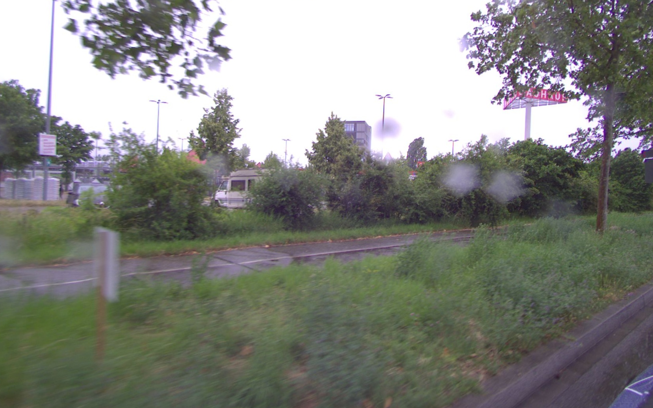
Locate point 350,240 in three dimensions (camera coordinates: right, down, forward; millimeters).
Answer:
(761, 1134, 12581)

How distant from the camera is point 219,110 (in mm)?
19637

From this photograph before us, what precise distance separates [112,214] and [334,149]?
15041 mm

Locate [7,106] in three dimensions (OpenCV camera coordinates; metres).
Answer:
(-19.36, -5.67, 23.45)

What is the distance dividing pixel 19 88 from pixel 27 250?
22159mm

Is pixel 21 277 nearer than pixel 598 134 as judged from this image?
Yes

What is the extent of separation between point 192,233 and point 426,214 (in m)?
10.2

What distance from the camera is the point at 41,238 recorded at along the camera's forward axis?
8.58m

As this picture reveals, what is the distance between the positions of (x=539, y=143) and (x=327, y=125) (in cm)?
1419

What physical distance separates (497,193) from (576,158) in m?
12.3

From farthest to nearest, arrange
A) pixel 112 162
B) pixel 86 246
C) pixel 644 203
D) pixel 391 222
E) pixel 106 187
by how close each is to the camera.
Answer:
1. pixel 644 203
2. pixel 391 222
3. pixel 106 187
4. pixel 112 162
5. pixel 86 246

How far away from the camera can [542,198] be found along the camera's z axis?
955 inches

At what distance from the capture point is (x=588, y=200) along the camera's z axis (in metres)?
31.3

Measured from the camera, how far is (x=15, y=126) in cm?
2349

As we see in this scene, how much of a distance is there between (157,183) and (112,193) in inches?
60.6

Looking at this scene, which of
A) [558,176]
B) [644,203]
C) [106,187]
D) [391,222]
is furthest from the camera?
[644,203]

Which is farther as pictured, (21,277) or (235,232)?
(235,232)

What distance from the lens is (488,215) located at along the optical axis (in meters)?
19.0

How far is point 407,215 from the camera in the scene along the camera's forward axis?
1645cm

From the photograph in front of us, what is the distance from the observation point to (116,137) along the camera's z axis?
9164mm

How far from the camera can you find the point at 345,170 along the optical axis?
51.0 feet

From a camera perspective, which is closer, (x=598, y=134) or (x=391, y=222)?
(x=391, y=222)

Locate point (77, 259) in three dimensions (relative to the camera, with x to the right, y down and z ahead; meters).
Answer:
(-5.01, 1.08, 7.85)
